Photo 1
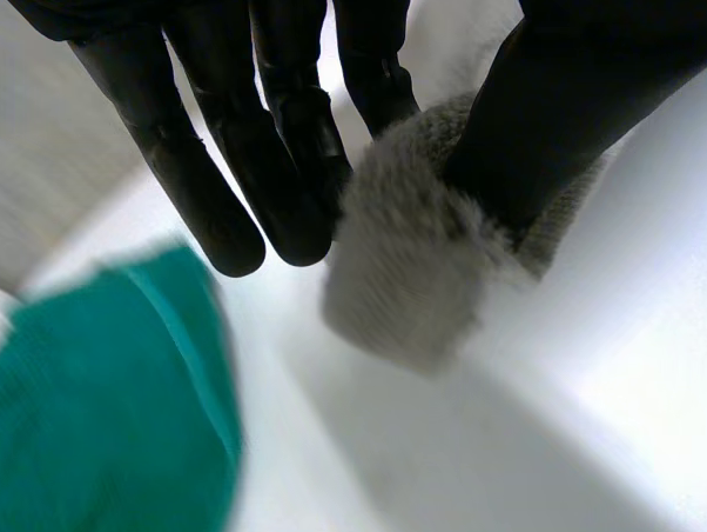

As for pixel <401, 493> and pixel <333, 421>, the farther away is pixel <333, 421>.
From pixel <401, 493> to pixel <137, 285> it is 20.1 centimetres.
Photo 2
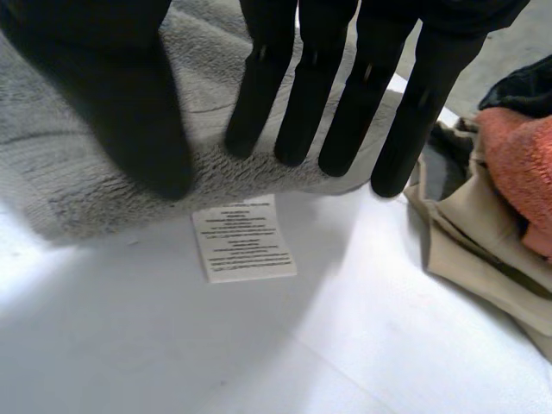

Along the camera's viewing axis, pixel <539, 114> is 22.0 centimetres out.
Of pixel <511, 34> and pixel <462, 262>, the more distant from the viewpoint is pixel <511, 34>.
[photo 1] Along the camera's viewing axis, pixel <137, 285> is 28.7 centimetres out.
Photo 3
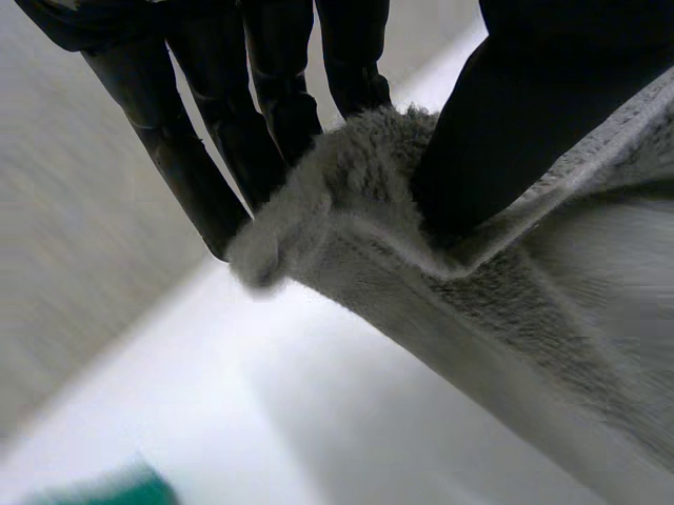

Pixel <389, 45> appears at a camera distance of 68.9 centimetres.
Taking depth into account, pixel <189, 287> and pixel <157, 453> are 26.8 centimetres apart.
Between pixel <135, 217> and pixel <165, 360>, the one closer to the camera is pixel <165, 360>.
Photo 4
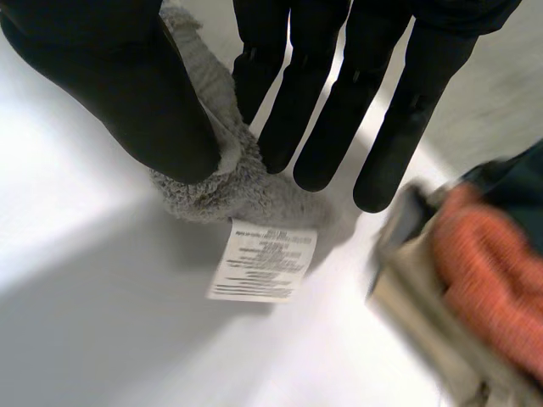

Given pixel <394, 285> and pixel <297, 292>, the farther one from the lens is pixel <394, 285>.
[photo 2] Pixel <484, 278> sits 20.0 centimetres from the camera.
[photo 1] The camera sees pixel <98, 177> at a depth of 61.5 centimetres.
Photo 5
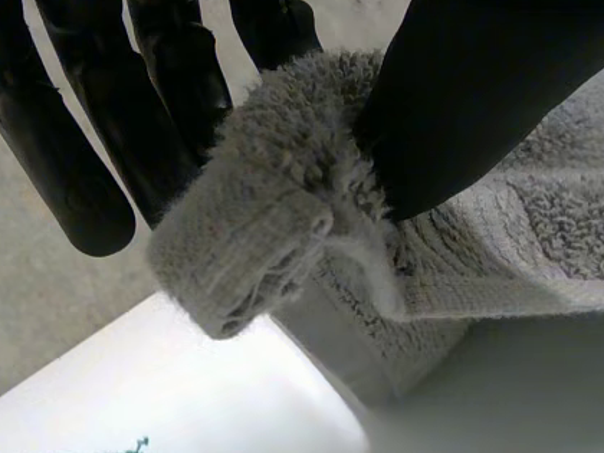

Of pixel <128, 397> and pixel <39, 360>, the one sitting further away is pixel <39, 360>.
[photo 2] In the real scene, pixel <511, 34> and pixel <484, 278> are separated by 46.1 centimetres, point to point.
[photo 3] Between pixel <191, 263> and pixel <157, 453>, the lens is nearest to pixel <157, 453>.
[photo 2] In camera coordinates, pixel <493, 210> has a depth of 18.8 centimetres.
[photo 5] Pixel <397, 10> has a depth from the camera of 67.0 centimetres.
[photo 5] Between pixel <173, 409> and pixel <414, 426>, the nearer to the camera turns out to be pixel <414, 426>.
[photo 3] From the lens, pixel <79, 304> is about 52.1 centimetres away.
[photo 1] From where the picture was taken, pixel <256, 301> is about 30.5 centimetres away.
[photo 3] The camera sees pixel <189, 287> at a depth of 57.3 centimetres.
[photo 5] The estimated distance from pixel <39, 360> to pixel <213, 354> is 27.4 centimetres.
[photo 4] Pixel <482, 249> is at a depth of 20.4 centimetres.
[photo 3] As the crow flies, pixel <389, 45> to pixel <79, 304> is 60.9 centimetres.
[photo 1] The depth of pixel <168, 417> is 25.3 centimetres.
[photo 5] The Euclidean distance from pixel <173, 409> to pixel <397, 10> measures 51.8 centimetres.
